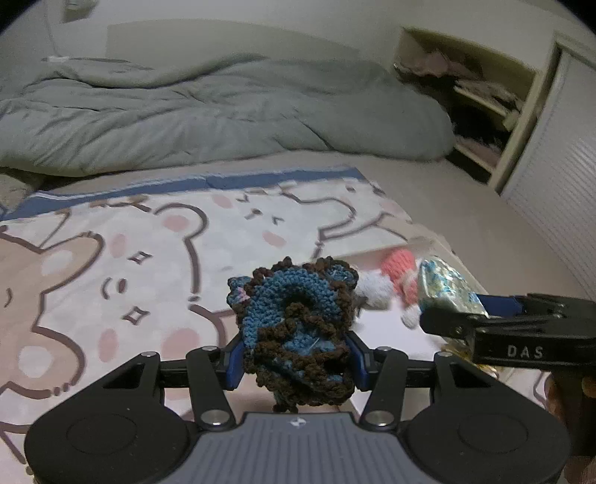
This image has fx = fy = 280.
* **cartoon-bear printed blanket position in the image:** (x=111, y=268)
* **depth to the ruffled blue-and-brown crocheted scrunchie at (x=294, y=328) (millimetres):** 127
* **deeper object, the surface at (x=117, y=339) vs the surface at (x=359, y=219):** surface at (x=359, y=219)
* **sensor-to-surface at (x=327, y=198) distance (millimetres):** 574
